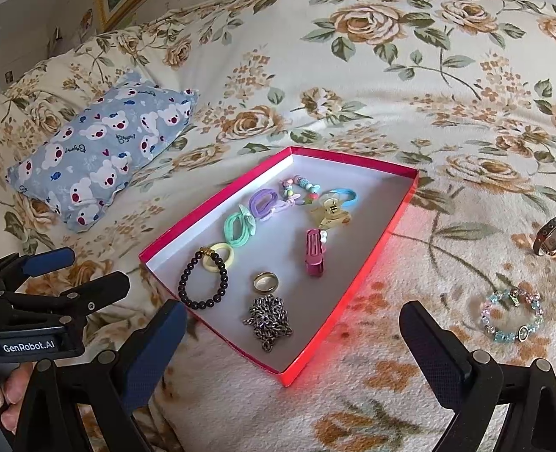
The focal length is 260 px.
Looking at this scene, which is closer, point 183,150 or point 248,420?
point 248,420

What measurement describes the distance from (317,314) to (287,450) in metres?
0.109

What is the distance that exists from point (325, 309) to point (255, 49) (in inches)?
26.02

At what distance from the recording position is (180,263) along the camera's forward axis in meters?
0.285

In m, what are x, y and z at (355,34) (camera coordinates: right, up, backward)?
(0.176, 0.453, -0.471)

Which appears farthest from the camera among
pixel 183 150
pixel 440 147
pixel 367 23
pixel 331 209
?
pixel 183 150

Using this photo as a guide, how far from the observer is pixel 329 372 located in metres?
0.154

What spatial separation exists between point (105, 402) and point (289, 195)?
30.7cm

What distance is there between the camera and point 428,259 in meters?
0.214

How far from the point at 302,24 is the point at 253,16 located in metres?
0.151

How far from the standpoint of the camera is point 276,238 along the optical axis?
28.7 cm

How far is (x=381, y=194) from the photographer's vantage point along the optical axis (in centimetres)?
30.7

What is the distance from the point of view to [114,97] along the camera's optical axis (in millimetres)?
582

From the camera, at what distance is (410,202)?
293mm

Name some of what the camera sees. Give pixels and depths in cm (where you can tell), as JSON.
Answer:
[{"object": "red-rimmed shallow box", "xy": [375, 249], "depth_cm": 21.0}, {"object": "ring", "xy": [265, 281]}, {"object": "metal band", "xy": [552, 234]}, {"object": "dark bead bracelet", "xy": [203, 281]}, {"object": "metal chain", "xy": [269, 317]}, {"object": "pale blue bead bracelet", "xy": [513, 315]}]

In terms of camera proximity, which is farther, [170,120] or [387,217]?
[170,120]

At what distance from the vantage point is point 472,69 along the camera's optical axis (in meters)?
0.378

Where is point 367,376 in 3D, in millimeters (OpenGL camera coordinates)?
(57, -98, -142)
